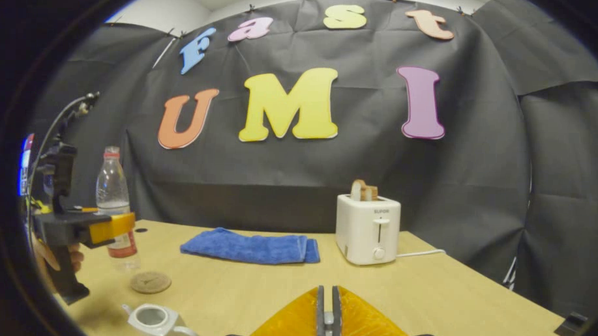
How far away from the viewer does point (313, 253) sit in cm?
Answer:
49.9
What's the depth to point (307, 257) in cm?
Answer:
47.9
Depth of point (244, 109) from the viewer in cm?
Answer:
80.7
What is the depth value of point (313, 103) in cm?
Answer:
72.8
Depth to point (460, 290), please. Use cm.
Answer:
24.6
